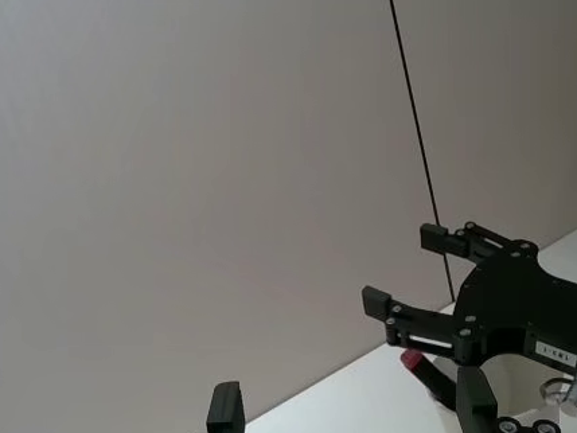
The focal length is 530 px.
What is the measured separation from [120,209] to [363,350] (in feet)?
0.99

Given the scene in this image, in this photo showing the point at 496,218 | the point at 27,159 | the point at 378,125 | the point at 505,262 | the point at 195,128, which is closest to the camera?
the point at 505,262

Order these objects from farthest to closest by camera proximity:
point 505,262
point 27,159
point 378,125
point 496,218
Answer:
point 496,218 → point 378,125 → point 27,159 → point 505,262

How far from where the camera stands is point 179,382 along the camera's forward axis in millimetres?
497

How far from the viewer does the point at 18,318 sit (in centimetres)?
42.8

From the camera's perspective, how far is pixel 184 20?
439 mm

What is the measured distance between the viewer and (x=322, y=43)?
494 mm

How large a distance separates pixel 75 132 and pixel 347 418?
0.35m

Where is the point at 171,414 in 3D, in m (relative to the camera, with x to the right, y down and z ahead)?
(-0.108, 0.184, 0.499)

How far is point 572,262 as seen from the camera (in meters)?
0.63

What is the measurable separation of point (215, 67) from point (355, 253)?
0.763ft

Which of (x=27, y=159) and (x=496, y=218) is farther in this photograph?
(x=496, y=218)

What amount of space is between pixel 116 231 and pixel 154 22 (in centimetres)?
17.2

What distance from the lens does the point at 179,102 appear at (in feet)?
1.47

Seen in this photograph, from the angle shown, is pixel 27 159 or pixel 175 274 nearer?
pixel 27 159

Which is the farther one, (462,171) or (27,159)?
(462,171)

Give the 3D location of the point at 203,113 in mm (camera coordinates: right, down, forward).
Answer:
(-72, -88, 460)

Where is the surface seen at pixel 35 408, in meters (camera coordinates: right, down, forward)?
(-0.206, 0.157, 0.446)

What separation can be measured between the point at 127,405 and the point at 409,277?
0.32 meters

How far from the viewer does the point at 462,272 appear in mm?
624

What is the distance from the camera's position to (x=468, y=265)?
2.056 feet

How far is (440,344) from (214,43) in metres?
0.31

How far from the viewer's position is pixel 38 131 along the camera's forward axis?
41.0 centimetres
